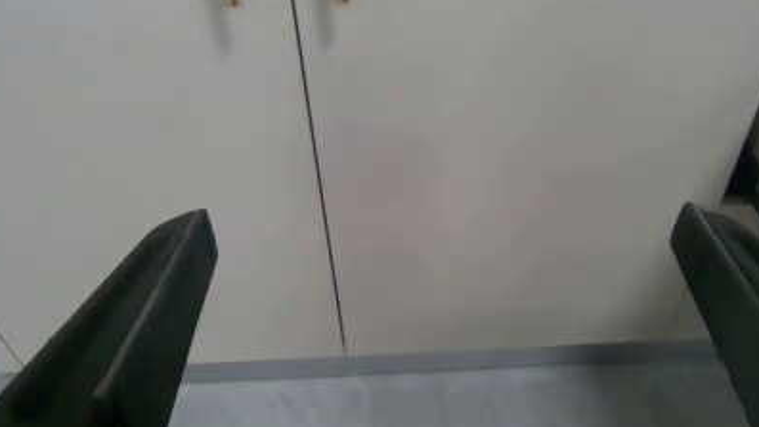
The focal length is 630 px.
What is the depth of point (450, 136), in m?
0.57
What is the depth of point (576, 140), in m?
0.58
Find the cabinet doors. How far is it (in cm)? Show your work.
Location: (519, 113)
Opposite edges: (318, 128), (746, 128)
Span in the image = 746 - 318 = 428 px
True span ~ 39.8 cm
Depth = focal length * true span / span in the image = 630 * 39.8 / 428 = 58.6 cm
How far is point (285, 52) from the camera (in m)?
0.50
